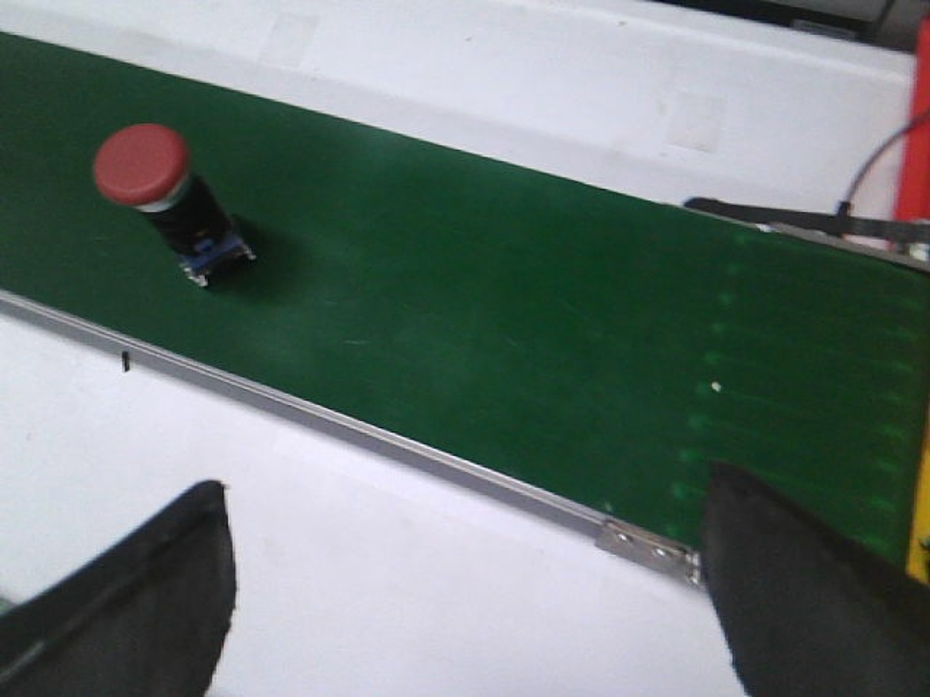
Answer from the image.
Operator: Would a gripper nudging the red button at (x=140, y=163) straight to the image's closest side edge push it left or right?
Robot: left
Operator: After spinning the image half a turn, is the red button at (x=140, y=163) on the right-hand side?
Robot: yes
